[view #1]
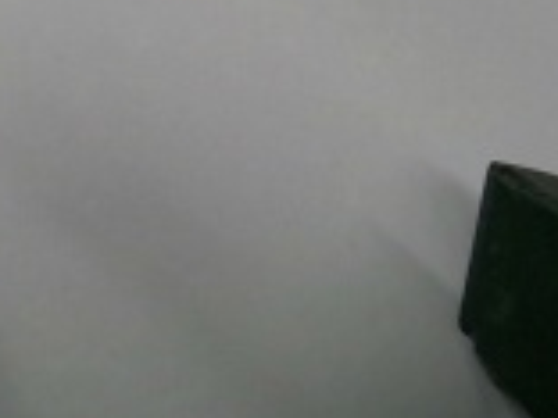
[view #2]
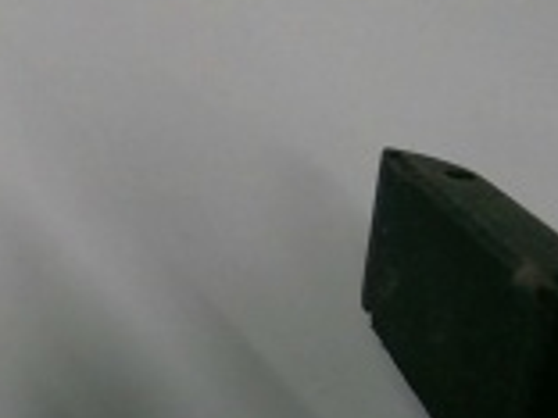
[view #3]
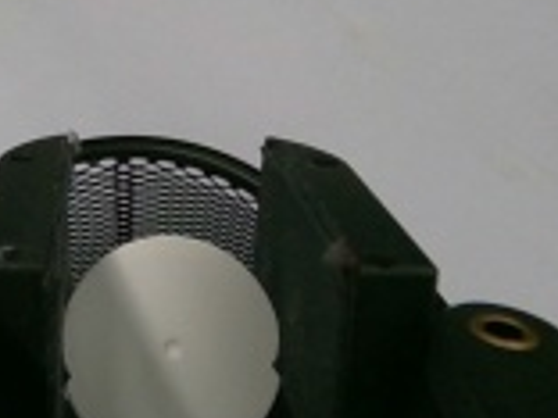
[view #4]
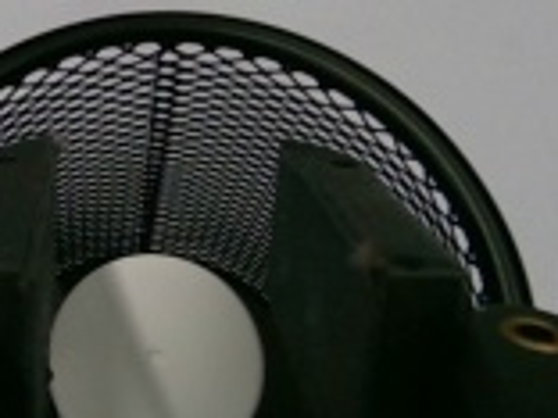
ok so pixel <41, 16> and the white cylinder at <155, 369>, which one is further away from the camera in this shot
pixel <41, 16>

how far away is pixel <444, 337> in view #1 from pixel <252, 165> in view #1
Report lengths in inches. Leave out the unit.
1.3

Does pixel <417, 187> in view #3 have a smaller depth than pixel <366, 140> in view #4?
no

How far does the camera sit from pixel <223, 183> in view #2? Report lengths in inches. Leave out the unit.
5.7

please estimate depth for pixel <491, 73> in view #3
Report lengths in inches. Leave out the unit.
13.0

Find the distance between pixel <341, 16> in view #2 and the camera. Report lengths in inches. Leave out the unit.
6.5

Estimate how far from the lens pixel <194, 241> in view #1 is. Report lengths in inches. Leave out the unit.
4.2

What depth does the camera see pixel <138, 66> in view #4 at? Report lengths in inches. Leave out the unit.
4.8

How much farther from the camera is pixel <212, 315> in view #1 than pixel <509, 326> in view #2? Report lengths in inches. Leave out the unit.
1.0

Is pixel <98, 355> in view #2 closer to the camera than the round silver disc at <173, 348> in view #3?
no

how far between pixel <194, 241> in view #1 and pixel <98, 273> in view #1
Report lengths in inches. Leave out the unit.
0.6

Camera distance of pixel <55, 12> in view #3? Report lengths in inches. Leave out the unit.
12.3

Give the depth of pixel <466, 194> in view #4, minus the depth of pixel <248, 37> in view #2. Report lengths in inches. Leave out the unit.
-1.7

